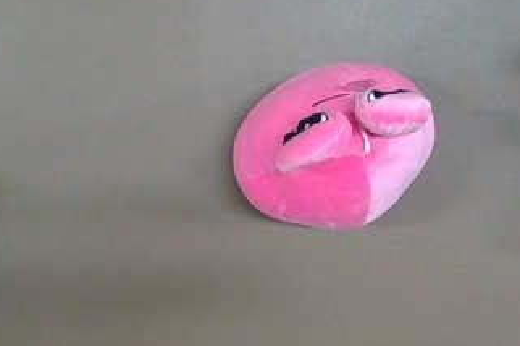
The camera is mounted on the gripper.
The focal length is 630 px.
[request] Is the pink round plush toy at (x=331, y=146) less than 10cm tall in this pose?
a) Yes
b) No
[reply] b
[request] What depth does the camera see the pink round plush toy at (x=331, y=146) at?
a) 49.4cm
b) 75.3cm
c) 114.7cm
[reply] a
